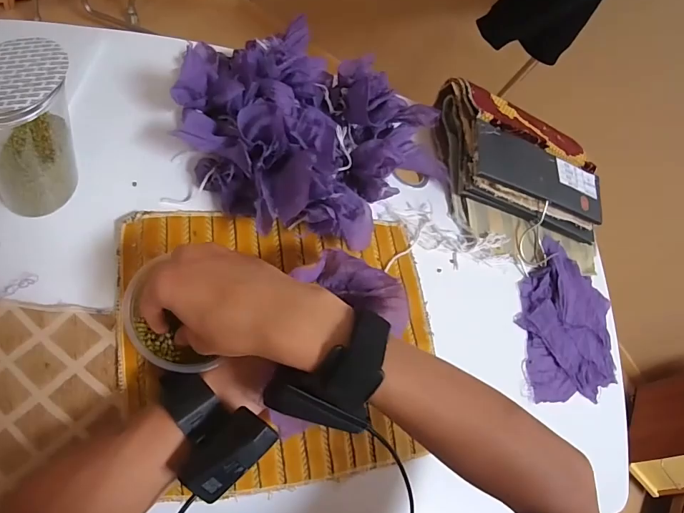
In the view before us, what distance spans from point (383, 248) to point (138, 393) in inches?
11.34

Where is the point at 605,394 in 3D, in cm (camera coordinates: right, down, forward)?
(38.9, 19.0, 52.9)

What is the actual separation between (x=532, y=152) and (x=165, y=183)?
0.463 metres

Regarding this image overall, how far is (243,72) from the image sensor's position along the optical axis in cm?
42.5

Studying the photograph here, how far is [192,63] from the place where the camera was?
1.257 ft

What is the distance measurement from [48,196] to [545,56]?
995 mm

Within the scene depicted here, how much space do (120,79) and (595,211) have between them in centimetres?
67.2

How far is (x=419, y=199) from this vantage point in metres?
0.525

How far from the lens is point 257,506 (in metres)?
0.315

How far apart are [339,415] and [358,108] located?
0.333 metres

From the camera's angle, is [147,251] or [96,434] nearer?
[96,434]

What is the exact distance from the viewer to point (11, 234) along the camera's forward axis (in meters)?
0.314

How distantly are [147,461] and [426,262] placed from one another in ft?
1.160

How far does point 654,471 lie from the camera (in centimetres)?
127.7

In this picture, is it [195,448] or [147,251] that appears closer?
[195,448]

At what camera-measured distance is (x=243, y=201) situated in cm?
41.0

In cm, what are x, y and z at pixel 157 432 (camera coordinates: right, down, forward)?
(-12.6, 12.3, 26.8)

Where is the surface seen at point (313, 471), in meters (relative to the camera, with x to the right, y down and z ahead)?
(-0.020, 0.184, 0.345)

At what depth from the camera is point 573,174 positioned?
575mm

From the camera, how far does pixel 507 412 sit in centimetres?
26.3
